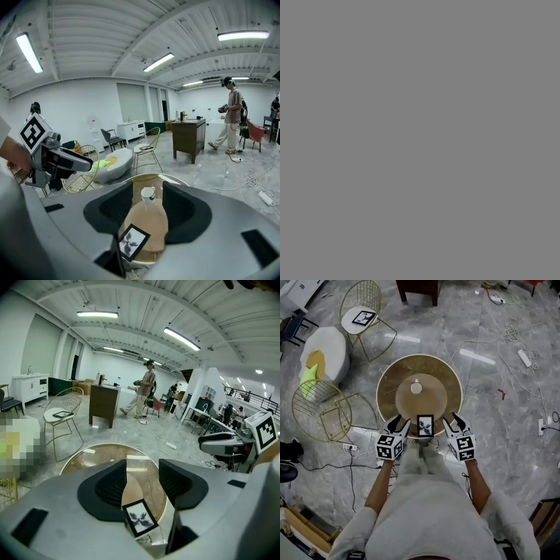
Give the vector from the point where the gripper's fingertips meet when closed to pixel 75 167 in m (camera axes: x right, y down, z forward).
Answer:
(-0.151, 0.003, 0.053)

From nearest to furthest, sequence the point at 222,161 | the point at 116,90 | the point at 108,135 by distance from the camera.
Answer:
1. the point at 222,161
2. the point at 108,135
3. the point at 116,90

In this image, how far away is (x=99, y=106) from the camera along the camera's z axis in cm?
271.5

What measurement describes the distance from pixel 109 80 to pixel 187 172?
12.567ft

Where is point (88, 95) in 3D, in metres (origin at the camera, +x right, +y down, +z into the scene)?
(-1.797, -1.549, 2.439)

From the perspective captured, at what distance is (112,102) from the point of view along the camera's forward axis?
2.985 meters

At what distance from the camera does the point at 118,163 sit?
3.968ft

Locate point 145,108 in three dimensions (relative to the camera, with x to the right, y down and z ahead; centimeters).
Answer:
(25.1, -161.6, 408.7)

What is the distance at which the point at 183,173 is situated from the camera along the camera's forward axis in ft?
3.727

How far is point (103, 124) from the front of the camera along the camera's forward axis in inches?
113.07

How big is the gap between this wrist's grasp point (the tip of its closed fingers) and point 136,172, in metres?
1.389

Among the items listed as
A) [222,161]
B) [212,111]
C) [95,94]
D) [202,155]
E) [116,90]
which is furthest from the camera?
[212,111]

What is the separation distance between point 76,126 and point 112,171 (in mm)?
2279

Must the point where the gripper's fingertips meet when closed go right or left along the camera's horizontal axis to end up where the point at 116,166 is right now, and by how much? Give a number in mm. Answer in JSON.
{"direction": "left", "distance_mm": 345}

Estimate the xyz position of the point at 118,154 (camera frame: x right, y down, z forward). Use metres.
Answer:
(-0.446, 0.296, 1.665)

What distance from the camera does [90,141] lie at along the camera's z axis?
2.670 meters

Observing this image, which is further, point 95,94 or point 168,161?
point 95,94

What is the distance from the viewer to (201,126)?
50.45 inches

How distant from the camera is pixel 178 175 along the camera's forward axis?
112.3 centimetres

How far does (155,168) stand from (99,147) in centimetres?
208.8

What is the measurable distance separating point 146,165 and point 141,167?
10.3cm

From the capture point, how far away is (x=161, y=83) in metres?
4.068

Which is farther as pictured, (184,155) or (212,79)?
(212,79)

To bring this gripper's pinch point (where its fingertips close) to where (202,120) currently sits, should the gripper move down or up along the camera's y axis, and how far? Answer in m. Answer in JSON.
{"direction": "up", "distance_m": 0.443}

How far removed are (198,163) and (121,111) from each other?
3133 mm

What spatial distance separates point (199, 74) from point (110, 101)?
4426mm
